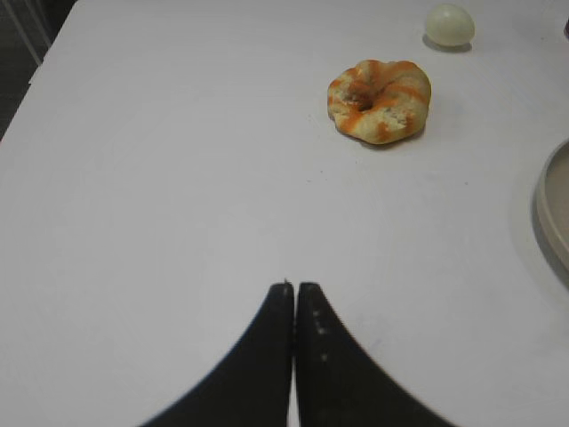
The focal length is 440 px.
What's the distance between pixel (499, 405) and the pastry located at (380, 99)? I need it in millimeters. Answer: 264
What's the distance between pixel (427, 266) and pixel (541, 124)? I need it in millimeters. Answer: 209
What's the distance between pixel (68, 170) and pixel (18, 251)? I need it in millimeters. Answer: 84
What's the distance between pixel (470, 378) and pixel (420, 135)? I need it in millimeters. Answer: 220
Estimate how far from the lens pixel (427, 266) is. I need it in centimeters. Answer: 33.3
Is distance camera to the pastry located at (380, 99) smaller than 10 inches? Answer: No.
